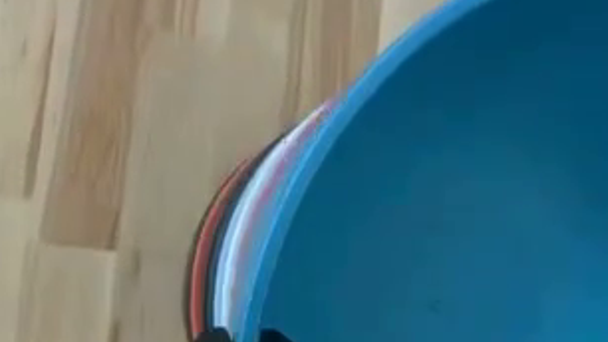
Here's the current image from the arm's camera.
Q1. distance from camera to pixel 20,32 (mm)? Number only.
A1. 313

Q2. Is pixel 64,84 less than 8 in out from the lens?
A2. no

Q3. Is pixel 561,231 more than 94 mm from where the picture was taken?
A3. yes

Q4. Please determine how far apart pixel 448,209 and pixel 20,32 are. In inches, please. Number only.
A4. 9.8

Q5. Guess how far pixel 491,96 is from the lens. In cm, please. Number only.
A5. 14.8

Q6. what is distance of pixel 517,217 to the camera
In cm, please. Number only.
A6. 16.1

